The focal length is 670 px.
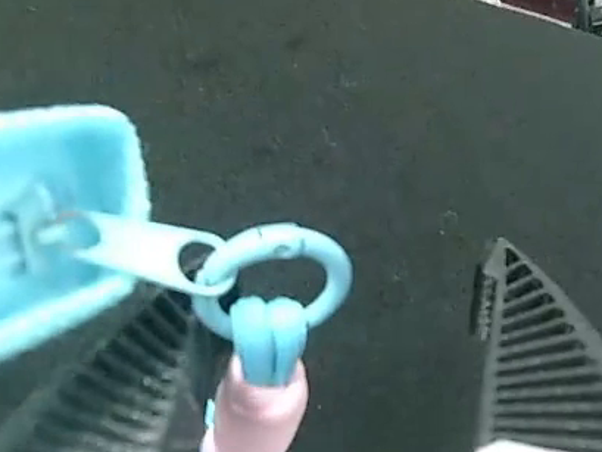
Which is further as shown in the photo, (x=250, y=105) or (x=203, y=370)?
(x=250, y=105)

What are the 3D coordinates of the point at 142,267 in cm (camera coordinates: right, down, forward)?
(-2.7, 0.7, 11.4)

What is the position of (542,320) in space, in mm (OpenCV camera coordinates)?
(37, 14, 105)

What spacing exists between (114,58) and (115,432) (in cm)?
23.8

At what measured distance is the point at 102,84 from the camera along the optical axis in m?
0.29

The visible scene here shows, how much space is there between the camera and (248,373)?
0.397 feet

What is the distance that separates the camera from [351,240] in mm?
263

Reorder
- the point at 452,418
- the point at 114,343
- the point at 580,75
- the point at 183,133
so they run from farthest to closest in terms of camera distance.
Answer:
1. the point at 580,75
2. the point at 183,133
3. the point at 452,418
4. the point at 114,343

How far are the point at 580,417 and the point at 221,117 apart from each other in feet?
0.73

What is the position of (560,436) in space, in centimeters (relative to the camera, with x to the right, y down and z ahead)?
(3.4, 2.7, 8.9)

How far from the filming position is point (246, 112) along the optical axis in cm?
29.4

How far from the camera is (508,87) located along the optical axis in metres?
0.33

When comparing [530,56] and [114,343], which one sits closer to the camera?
[114,343]

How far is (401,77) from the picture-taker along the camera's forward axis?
32.4 centimetres

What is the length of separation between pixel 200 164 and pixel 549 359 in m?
0.20

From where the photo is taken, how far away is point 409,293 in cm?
25.3

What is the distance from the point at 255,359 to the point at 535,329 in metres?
0.05

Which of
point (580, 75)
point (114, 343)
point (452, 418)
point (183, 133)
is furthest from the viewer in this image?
point (580, 75)

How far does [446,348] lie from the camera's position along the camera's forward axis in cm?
24.3

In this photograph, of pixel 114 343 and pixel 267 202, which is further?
pixel 267 202

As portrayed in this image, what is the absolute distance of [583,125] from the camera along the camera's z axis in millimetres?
326

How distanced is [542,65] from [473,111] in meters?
0.06

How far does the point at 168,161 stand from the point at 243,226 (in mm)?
43
